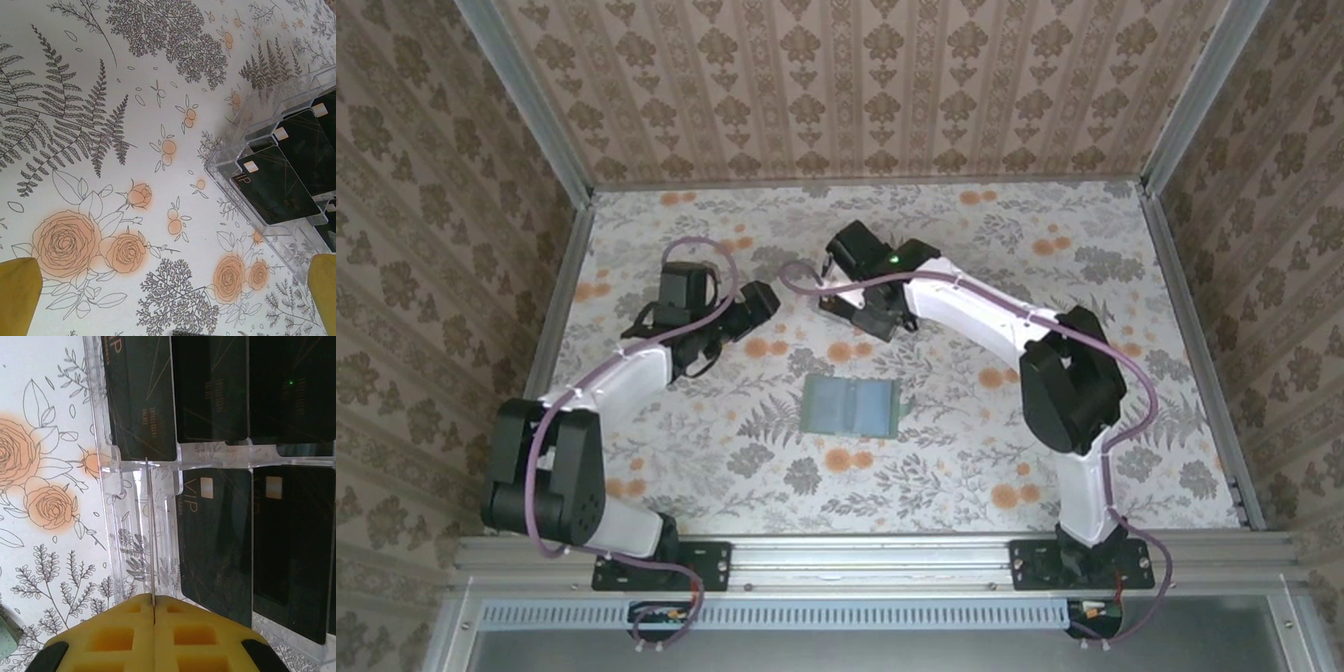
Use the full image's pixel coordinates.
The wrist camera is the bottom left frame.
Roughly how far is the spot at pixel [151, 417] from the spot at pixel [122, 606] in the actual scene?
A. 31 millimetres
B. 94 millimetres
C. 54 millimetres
B
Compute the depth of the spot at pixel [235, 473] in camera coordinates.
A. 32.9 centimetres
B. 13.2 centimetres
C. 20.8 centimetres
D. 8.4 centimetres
B
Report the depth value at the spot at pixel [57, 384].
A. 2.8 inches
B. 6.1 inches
B
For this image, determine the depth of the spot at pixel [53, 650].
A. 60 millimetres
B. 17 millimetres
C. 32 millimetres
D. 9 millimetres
A
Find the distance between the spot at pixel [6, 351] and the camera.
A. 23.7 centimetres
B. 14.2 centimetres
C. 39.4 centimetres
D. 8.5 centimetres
B
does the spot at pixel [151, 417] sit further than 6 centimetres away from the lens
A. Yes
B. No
A
